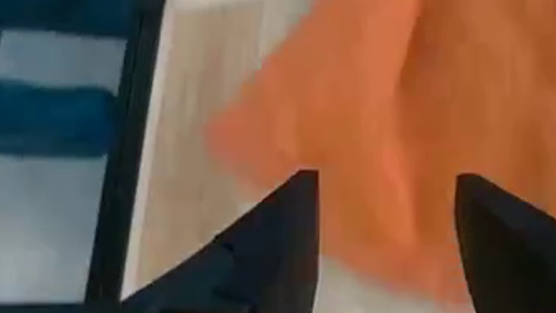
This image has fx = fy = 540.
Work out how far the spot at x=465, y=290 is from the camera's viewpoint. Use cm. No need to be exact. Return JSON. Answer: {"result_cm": 16}
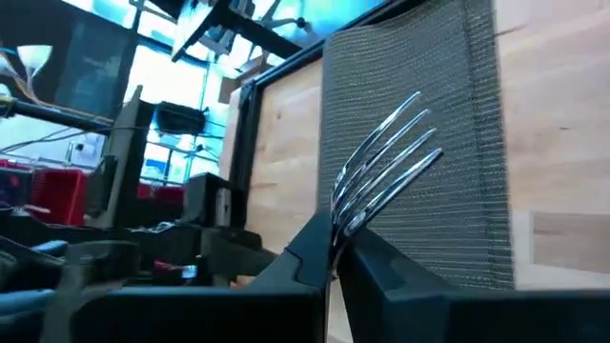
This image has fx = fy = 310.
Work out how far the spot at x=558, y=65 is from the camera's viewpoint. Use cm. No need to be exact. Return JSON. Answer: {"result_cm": 28}
